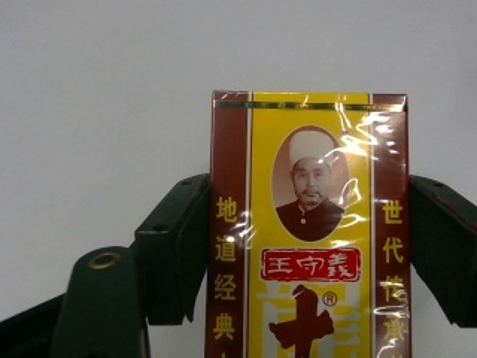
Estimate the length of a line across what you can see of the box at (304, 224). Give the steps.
Actual size: about 5.2 cm
Opposite edges: (212, 224), (407, 224)
Size in pixels = 407 - 212 = 195 px
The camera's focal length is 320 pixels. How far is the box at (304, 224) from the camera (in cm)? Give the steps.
Depth = focal length * actual size / size in pixels = 320 * 5.2 / 195 = 8.5 cm
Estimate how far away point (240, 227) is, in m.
0.085
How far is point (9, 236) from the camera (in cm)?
15.4
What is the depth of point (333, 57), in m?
0.185
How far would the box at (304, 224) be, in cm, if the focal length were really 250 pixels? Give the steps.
Depth = focal length * actual size / size in pixels = 250 * 5.2 / 195 = 6.7 cm
